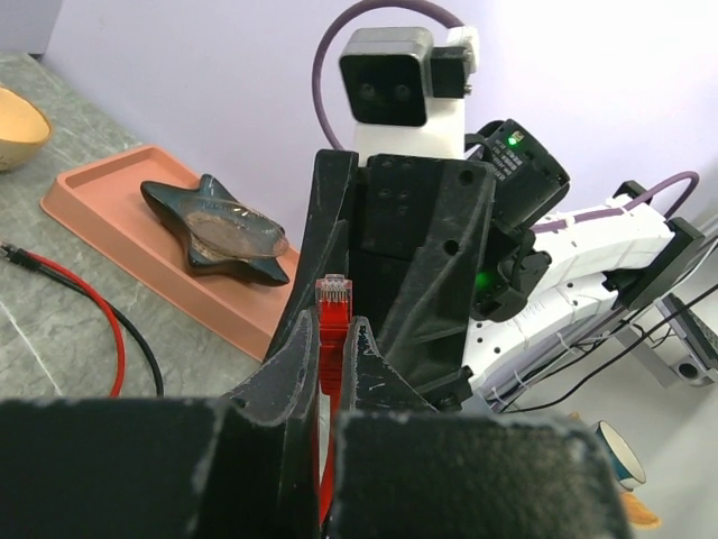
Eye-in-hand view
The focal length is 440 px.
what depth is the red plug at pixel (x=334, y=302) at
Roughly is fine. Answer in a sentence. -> The depth of the red plug at pixel (x=334, y=302) is 0.14 m.
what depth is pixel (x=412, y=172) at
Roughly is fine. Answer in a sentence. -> The depth of pixel (x=412, y=172) is 0.21 m.
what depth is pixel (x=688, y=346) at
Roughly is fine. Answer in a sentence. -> The depth of pixel (x=688, y=346) is 0.68 m.
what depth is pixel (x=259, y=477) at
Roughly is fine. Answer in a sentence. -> The depth of pixel (x=259, y=477) is 0.05 m.
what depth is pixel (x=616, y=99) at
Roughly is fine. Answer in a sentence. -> The depth of pixel (x=616, y=99) is 0.64 m.
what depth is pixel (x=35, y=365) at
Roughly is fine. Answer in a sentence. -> The depth of pixel (x=35, y=365) is 0.36 m.
